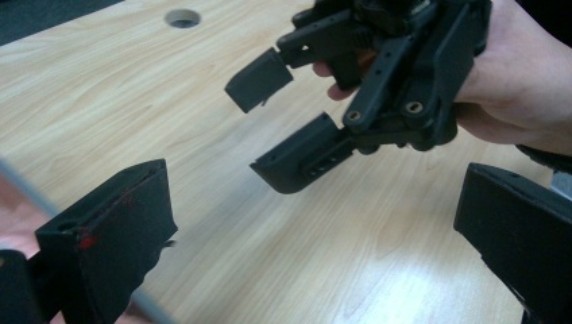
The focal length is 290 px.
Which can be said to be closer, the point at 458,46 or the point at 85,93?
the point at 458,46

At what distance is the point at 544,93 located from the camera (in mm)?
158

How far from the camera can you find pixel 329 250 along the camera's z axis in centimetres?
25.8

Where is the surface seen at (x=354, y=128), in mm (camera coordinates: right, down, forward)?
(30, -14, 125)

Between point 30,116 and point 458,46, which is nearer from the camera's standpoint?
point 458,46

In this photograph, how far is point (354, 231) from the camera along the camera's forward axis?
0.27 m

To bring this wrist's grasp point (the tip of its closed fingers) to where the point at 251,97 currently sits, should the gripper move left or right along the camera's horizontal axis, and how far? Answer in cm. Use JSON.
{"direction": "left", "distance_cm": 3.2}

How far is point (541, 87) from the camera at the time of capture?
156mm

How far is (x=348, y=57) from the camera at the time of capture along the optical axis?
0.625 ft

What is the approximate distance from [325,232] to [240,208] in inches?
3.18

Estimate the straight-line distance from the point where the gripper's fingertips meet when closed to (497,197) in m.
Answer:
0.06

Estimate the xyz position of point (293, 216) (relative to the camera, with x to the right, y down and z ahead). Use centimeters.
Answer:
(0.8, 5.1, 27.1)

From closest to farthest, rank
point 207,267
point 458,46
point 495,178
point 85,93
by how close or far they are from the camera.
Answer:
point 495,178 → point 458,46 → point 207,267 → point 85,93

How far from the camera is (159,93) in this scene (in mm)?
331

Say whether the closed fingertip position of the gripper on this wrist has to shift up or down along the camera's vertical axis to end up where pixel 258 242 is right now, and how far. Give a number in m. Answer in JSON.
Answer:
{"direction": "down", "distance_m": 0.063}

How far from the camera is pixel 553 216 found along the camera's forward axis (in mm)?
61

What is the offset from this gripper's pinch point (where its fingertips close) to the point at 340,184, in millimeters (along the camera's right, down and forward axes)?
(46, 16, 185)

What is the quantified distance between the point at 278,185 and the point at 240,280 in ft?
0.44

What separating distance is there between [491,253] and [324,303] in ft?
0.59

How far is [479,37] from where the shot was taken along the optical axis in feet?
0.48

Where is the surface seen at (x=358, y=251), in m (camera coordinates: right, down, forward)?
(0.066, 0.081, 0.261)

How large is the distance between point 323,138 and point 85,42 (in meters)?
0.38

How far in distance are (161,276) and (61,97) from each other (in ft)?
0.75

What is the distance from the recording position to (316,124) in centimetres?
13.2

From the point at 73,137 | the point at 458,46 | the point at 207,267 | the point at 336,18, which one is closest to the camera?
the point at 458,46

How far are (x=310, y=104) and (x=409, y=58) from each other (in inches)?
8.69

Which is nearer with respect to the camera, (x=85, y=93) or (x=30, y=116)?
(x=30, y=116)
